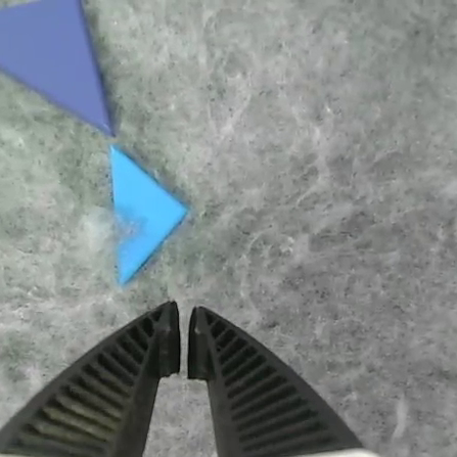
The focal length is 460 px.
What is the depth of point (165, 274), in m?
0.163
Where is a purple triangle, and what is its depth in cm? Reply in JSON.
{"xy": [44, 52], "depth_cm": 15.4}
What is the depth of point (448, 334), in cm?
16.5
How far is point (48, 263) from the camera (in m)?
0.162
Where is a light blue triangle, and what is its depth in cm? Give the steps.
Pixel: (140, 215)
Endpoints: (115, 215), (186, 210)
Size in the image = sqrt((186 - 115)**2 + (215 - 210)**2) = 71 px
Actual size ~ 2.4 cm
Depth = focal length * actual size / size in the image = 460 * 2.4 / 71 = 15.5 cm
